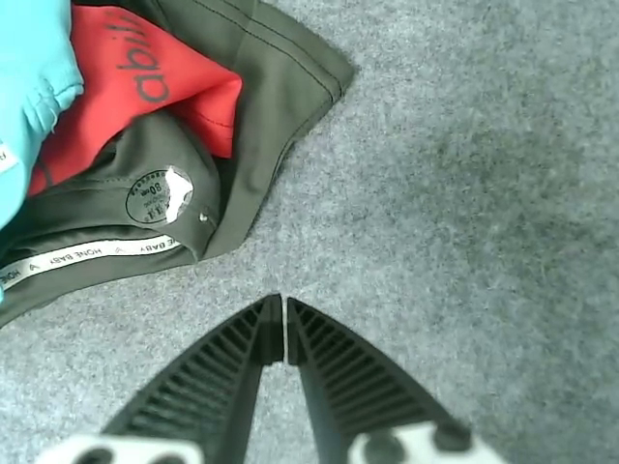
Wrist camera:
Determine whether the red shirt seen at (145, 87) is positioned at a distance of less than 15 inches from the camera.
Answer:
yes
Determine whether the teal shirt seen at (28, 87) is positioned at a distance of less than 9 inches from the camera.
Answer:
yes
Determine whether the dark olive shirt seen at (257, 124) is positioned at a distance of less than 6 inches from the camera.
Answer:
no
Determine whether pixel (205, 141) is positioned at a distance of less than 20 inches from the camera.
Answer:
yes
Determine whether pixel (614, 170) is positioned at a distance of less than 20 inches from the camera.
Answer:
yes
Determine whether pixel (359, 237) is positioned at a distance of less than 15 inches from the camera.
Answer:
yes
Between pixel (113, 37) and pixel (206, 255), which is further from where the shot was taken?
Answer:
pixel (206, 255)
